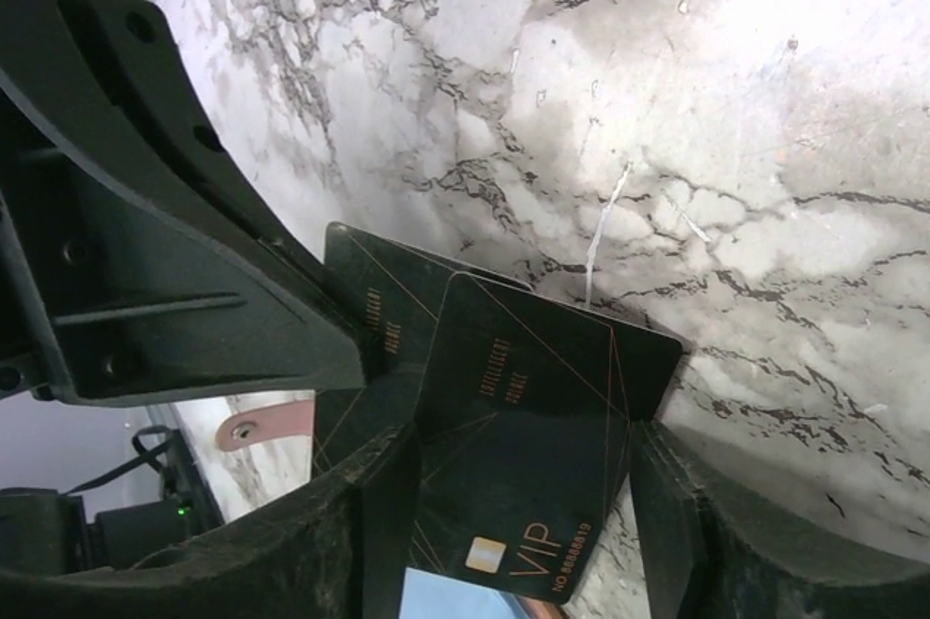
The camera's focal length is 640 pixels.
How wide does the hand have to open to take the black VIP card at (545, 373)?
53 mm
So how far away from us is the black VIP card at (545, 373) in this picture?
147 mm
